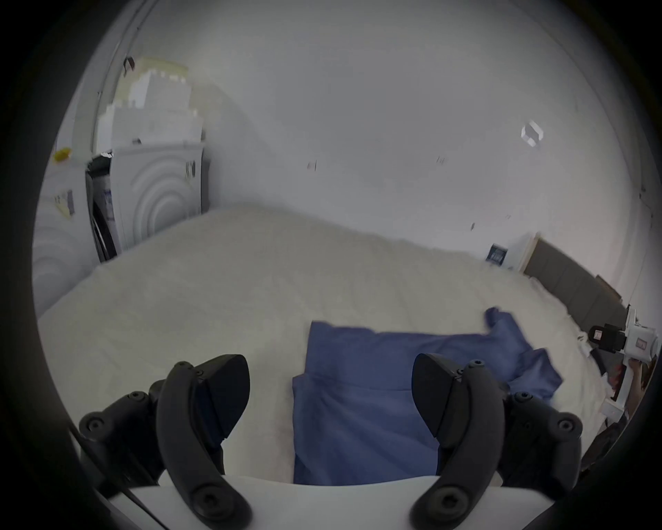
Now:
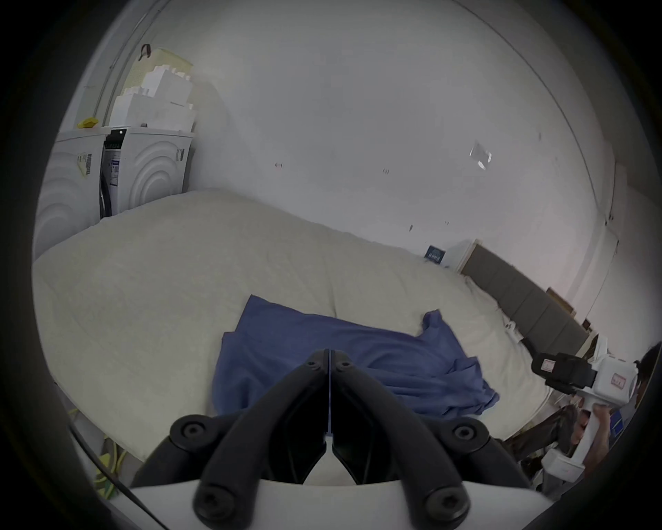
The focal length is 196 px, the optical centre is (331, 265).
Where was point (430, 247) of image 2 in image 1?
[492, 247]
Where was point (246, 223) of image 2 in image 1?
[283, 248]
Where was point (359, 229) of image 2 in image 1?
[415, 233]
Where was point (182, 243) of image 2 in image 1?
[193, 298]
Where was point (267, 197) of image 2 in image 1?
[303, 206]
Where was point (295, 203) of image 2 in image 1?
[338, 210]
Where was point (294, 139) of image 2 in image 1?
[326, 133]
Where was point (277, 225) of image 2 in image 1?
[323, 244]
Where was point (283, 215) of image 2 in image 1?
[326, 227]
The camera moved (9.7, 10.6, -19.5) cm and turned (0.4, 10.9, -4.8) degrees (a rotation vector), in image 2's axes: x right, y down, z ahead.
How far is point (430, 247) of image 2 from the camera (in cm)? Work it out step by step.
Same point in image 1: (492, 247)
Lens distortion: too large to triangulate
Depth by eye ≈ 138.9 cm
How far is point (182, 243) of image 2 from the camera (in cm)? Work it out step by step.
Same point in image 1: (193, 298)
Lens distortion: too large to triangulate
Depth by eye ≈ 45.9 cm
